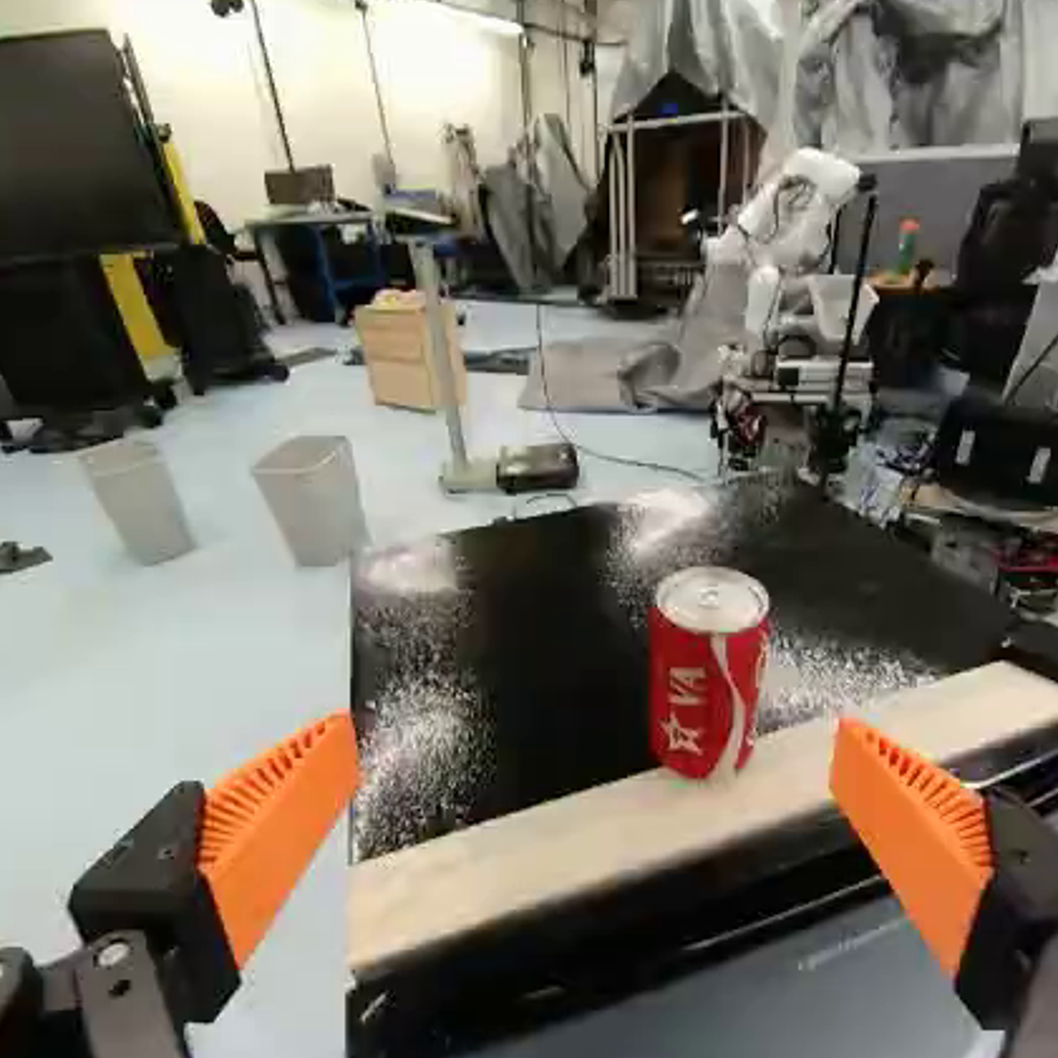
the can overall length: 0.113 m
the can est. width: 0.057 m
